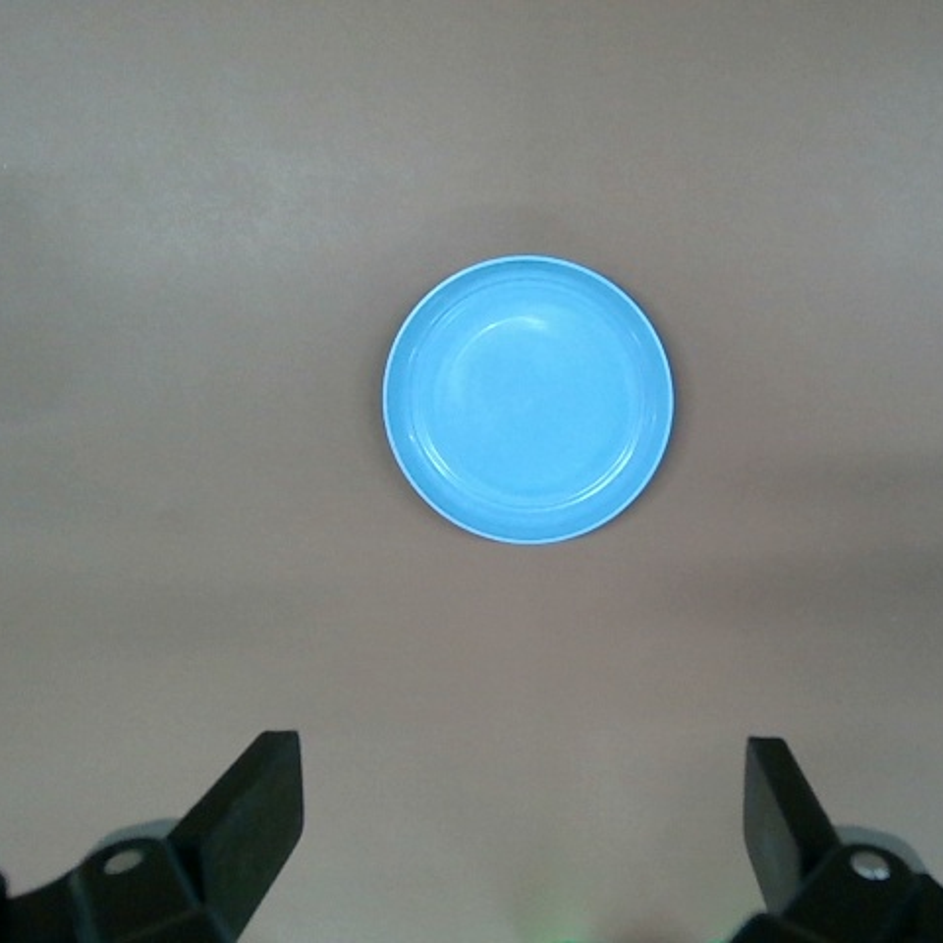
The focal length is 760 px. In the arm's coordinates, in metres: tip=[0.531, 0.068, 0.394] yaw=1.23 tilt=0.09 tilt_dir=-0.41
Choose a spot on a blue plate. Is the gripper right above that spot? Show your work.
Blue plate: at (525, 378)
Going straight down, the gripper lands at: (562, 448)
Offset right in the picture ≈ -0.025 m
Offset up in the picture ≈ 0.050 m
Picture right, in the arm's axes = (cos(yaw), sin(yaw)) = (cos(1.23), sin(1.23)) = (0.334, 0.942)
Picture up, in the arm's axes = (-sin(yaw), cos(yaw)) = (-0.942, 0.334)
Move = offset right × picture right + offset up × picture up = -0.025 × (0.334, 0.942) + 0.050 × (-0.942, 0.334) = (-0.055, -0.007) m
Goal = tip + move = (0.531, 0.068) + (-0.055, -0.007) = (0.476, 0.061) m
Length of the move = √((-0.055)² + (-0.007)²) = 0.055 m
Lined up (within 0.02 m)? 0.055 ≥ 0.02, so no
